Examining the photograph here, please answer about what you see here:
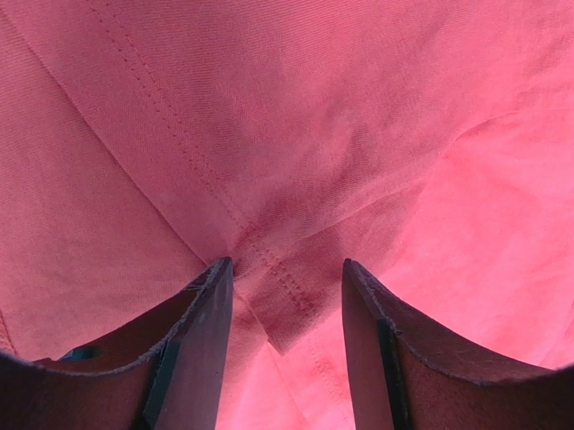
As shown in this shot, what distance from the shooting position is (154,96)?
4.69 inches

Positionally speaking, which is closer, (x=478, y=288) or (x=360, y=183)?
(x=360, y=183)

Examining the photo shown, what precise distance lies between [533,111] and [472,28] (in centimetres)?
5.0

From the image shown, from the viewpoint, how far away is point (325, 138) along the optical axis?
14.5cm

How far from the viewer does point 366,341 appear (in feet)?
0.330

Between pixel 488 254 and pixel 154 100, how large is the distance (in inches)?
6.46

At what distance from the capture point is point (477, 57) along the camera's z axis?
159 mm

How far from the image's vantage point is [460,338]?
0.085 m

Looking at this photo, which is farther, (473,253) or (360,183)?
(473,253)

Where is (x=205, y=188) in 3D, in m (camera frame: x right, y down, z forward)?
(-0.025, -0.008, 0.136)

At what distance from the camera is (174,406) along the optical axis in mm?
76

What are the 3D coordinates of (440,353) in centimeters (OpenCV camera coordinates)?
(2.6, 2.4, 7.5)

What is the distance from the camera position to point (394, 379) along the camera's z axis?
0.249 ft

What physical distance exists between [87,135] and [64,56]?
0.065 ft

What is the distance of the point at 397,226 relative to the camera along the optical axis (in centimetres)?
17.2

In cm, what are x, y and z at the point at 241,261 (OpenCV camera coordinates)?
(-1.5, 1.6, 15.0)

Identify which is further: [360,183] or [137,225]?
[360,183]

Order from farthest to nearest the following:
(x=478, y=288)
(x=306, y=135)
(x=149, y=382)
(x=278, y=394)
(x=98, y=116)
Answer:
(x=478, y=288) > (x=278, y=394) > (x=306, y=135) > (x=98, y=116) > (x=149, y=382)

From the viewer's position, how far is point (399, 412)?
0.072 meters

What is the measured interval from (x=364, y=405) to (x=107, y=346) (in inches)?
2.40

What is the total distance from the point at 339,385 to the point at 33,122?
0.510 ft

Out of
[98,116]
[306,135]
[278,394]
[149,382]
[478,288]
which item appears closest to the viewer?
[149,382]
